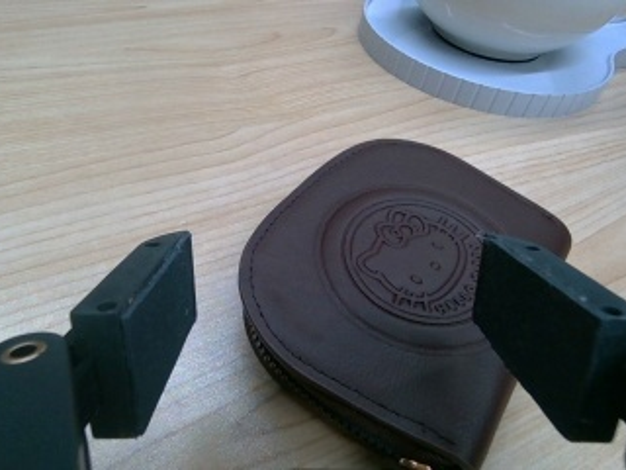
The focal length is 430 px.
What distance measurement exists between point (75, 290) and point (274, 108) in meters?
0.136

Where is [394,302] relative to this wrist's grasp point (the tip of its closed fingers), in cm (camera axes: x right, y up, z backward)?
(1.8, -1.2, -1.0)

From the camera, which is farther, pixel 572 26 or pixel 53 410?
pixel 572 26

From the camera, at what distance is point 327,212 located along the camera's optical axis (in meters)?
0.140

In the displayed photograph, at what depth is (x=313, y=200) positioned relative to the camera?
0.469 feet

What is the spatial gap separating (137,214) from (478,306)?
127 millimetres

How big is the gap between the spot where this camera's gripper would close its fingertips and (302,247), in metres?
0.019

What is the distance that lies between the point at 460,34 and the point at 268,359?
0.232m

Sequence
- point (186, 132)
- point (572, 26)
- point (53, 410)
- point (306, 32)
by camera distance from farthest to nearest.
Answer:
1. point (306, 32)
2. point (572, 26)
3. point (186, 132)
4. point (53, 410)

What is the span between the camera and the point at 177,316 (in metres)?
0.087

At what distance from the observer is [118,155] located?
18.5 centimetres

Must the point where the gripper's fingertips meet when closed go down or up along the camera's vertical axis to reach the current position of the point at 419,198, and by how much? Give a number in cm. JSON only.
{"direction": "up", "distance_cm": 2.0}

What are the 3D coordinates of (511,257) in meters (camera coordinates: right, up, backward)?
(0.040, -0.005, -0.087)

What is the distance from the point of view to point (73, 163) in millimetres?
178

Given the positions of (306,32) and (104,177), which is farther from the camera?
(306,32)

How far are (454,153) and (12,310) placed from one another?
20.2 centimetres

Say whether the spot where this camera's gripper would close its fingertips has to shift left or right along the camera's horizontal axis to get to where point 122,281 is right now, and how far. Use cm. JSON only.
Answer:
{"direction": "left", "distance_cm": 3.9}

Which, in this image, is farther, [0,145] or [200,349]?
[0,145]

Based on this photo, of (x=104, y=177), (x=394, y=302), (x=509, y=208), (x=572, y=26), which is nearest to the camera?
(x=394, y=302)

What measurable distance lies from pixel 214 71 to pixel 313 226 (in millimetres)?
151

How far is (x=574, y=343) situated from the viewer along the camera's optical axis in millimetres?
71

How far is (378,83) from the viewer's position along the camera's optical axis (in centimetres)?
25.8

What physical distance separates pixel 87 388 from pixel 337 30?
0.295 meters

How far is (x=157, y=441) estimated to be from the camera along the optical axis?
11.4 centimetres

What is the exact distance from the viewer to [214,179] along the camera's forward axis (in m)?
0.184

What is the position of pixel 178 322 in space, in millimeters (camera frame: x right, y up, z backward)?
(-28, -18, -88)

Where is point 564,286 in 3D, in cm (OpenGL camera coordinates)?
(4.4, -0.9, -7.5)
